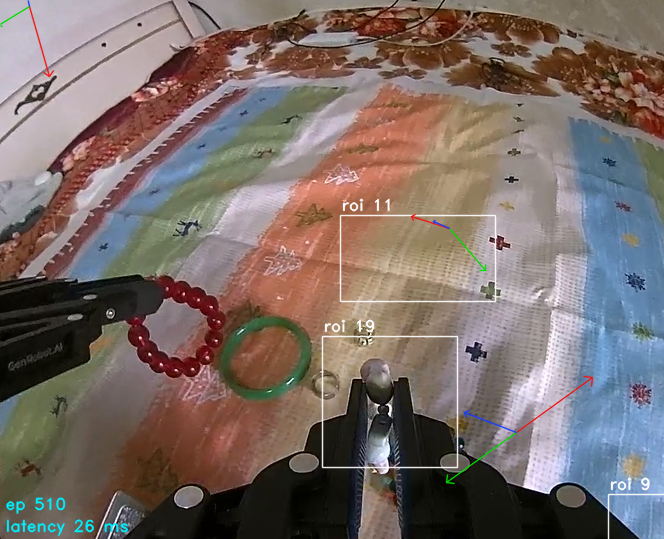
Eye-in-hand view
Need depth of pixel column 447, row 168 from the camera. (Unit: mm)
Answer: 412
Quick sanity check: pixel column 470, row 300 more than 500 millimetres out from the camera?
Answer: nope
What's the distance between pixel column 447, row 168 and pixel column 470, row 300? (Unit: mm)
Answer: 197
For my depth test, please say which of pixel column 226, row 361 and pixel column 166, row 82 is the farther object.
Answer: pixel column 166, row 82
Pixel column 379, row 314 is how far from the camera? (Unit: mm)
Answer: 293
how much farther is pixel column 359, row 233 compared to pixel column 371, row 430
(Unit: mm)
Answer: 248
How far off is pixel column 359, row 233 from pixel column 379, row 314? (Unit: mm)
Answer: 96
